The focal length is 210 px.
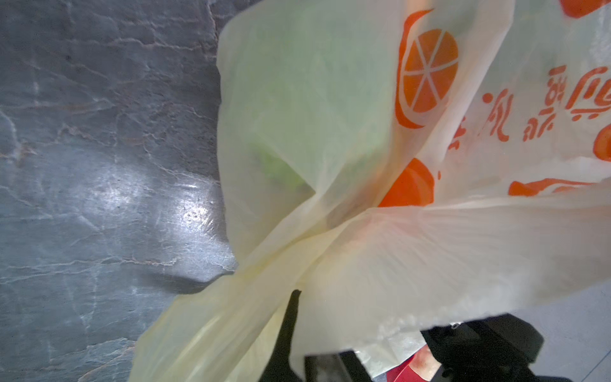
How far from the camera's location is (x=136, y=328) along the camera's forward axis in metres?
0.139

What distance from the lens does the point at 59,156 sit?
0.301 feet

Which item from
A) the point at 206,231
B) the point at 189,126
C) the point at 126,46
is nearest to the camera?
the point at 126,46

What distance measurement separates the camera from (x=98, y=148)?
96mm

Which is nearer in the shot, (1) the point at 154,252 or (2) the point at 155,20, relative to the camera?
(2) the point at 155,20

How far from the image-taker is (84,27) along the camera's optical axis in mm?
81

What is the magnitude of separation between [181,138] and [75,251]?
7.6 centimetres

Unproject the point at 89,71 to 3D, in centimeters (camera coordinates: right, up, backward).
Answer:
(-8.7, 4.1, -8.6)

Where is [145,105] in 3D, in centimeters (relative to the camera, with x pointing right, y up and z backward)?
(-7.3, 3.2, -9.7)

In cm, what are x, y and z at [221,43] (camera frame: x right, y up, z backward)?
(-3.9, 6.1, -10.0)

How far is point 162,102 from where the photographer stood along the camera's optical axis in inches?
3.92

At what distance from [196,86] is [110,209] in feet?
0.239

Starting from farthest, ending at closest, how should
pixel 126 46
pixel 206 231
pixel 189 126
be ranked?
pixel 206 231
pixel 189 126
pixel 126 46

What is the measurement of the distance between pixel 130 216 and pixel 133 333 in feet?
0.273

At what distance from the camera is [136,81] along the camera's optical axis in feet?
0.305

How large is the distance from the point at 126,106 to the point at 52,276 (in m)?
0.091

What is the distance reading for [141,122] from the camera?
99mm

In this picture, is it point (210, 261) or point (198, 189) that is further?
point (210, 261)

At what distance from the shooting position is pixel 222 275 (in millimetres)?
151

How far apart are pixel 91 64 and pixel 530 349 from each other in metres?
0.220

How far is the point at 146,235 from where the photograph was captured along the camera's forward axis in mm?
120

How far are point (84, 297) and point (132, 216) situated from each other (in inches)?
2.09

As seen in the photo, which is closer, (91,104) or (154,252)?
(91,104)
